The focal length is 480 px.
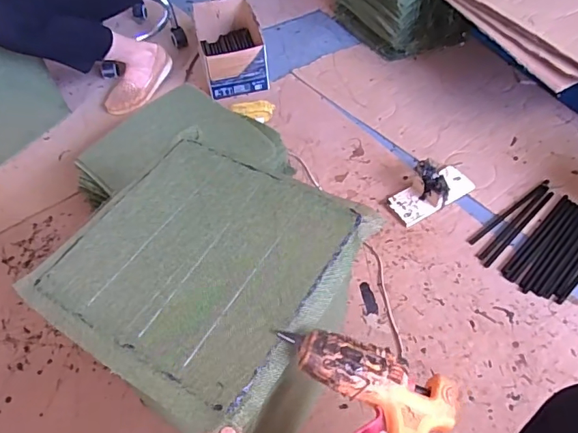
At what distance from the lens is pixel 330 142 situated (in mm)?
1239

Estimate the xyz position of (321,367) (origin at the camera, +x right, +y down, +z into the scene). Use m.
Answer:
(0.030, 0.143, 0.445)

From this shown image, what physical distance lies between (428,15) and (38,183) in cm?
113.2

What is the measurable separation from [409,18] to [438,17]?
0.294 ft

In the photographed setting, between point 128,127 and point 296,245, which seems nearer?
point 296,245

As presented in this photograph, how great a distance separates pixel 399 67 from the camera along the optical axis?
54.97 inches

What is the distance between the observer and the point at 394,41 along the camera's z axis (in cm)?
141.6

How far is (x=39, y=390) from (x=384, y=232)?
75.1 centimetres

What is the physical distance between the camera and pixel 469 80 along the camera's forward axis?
138.4cm

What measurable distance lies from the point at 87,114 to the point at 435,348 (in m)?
1.102

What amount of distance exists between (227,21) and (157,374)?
1274mm

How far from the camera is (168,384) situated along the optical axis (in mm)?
447

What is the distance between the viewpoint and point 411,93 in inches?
52.77

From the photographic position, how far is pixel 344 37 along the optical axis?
1557 mm

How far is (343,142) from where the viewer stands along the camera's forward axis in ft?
4.062

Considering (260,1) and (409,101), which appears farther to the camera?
(260,1)

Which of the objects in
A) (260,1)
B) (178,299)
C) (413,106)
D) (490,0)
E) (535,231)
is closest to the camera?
(178,299)

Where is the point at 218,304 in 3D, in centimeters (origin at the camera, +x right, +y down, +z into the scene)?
(-7.4, 9.3, 49.9)

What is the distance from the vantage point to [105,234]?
1.832ft

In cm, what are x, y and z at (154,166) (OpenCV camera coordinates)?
(-17.7, -6.6, 62.7)

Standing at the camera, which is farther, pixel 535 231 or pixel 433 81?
pixel 433 81

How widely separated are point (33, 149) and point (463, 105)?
1171 mm

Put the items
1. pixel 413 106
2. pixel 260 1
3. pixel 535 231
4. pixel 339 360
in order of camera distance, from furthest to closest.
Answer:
pixel 260 1
pixel 413 106
pixel 535 231
pixel 339 360
